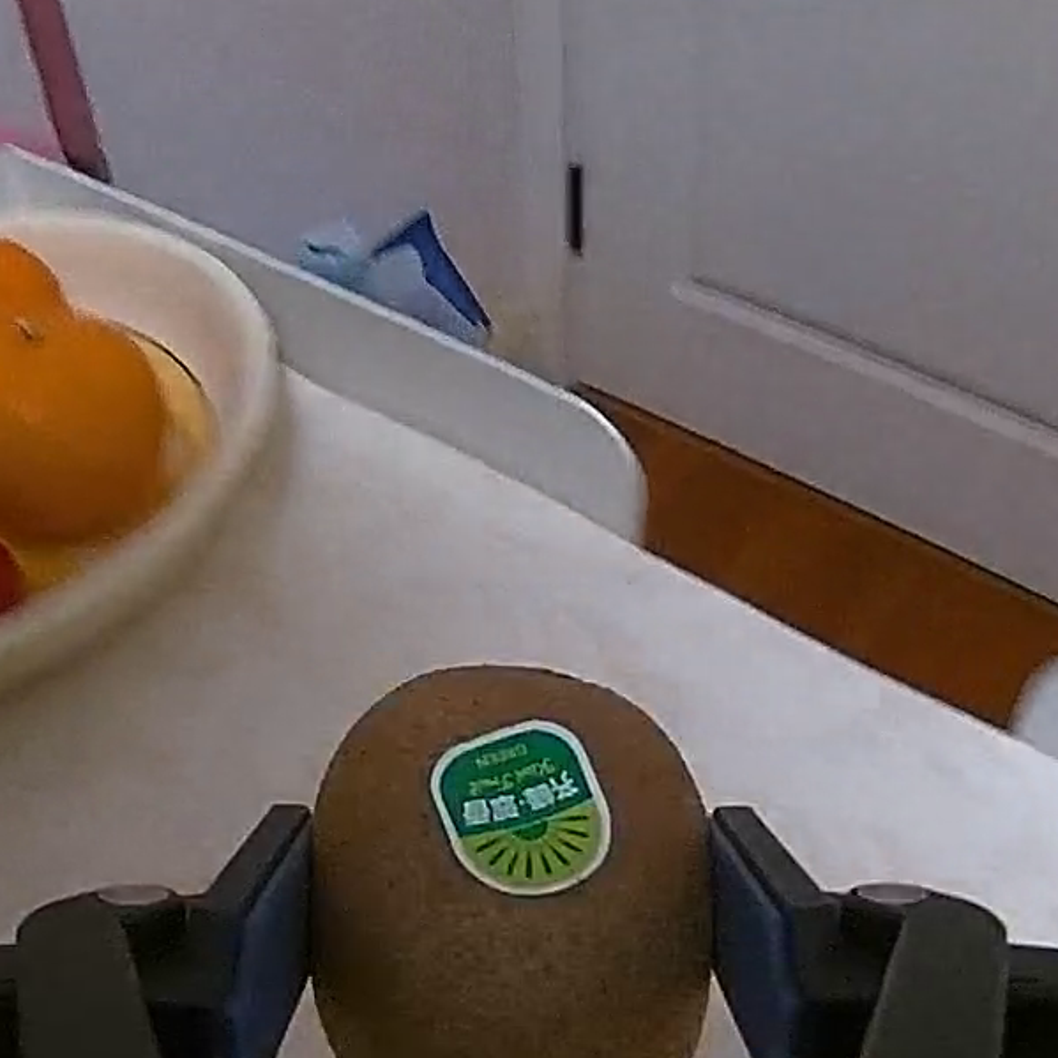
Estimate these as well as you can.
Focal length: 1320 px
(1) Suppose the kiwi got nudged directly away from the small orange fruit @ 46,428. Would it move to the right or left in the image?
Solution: Right
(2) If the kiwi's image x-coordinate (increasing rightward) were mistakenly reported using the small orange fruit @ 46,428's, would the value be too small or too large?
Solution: Too small
